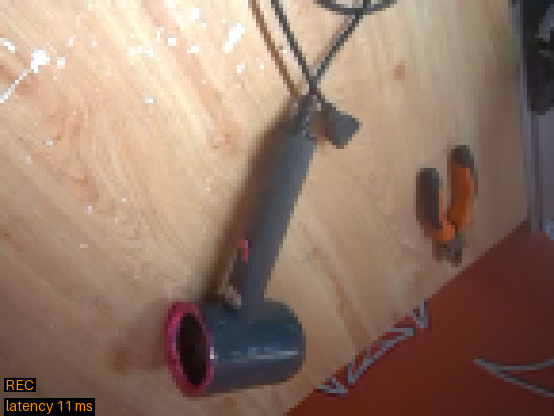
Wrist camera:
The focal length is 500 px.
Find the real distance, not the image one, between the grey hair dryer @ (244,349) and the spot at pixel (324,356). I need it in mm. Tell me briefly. 251 mm or so.
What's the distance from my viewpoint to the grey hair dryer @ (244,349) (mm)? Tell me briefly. It's 457 mm away.
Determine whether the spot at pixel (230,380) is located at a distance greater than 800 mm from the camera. nope
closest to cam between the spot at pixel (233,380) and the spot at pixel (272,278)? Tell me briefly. That's the spot at pixel (233,380).
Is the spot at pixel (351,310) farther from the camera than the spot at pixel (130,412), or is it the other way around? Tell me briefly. Farther: the spot at pixel (351,310)
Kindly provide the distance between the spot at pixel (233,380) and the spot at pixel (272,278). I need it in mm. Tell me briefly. About 115 mm.
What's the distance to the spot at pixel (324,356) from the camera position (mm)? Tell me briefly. It's 688 mm away.
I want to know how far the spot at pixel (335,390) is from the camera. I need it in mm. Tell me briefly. About 762 mm from the camera.
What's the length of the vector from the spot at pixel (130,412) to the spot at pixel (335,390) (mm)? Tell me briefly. Best guess: 319 mm.
